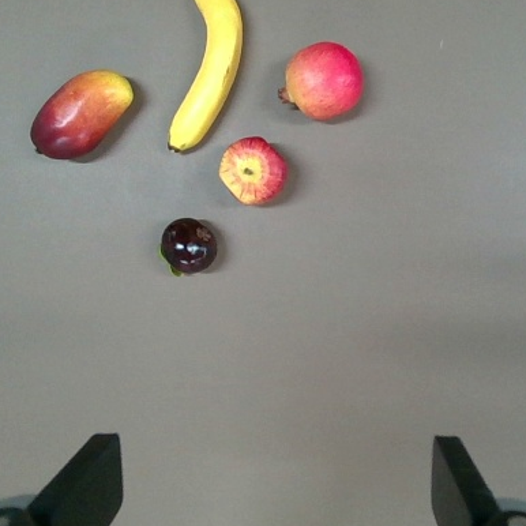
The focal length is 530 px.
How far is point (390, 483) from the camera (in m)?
0.633
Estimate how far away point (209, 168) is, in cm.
59.9
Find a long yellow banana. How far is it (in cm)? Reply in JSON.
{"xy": [203, 101], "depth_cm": 55.5}
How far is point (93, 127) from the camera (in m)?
0.556
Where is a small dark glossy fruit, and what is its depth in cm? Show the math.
Pixel: (188, 244)
Edges: (160, 246), (217, 246)
Size in the image = 217 − 160 = 57 px
True size ≈ 6.0 cm
Distance from the camera = focal length × true size / size in the image = 530 × 6.0 / 57 = 55.8 cm
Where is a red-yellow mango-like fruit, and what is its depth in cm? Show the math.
Pixel: (82, 111)
Edges: (42, 153), (120, 75)
Size in the image = √((120 − 42)² + (153 − 75)²) = 110 px
True size ≈ 11.9 cm
Distance from the camera = focal length × true size / size in the image = 530 × 11.9 / 110 = 57.3 cm
